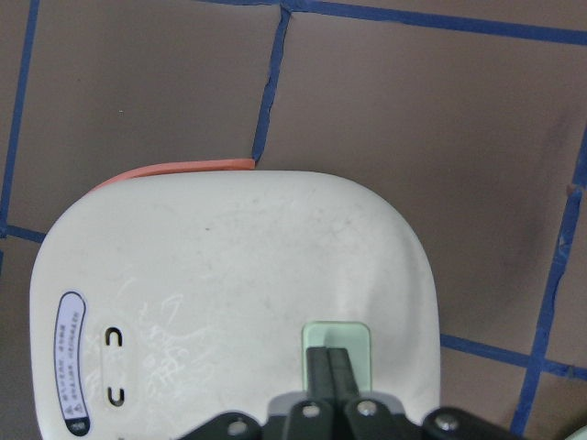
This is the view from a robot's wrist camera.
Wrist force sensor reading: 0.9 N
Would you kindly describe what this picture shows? A dark gripper is positioned over a large, white, rounded object with a pale green square and a printed label, resting on a brown surface marked with a grid of lines.
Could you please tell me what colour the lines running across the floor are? The lines on the floor are blue.
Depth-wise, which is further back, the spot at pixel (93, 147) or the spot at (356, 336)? The spot at pixel (93, 147) sits farther back.
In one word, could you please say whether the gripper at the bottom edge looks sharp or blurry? Blurry
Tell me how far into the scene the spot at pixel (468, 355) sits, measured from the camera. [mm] Approximately 328 millimeters.
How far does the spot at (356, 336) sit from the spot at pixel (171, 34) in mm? That's roughly 324 millimeters.
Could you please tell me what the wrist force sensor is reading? The wrist force sensor is reading 0.9 N.
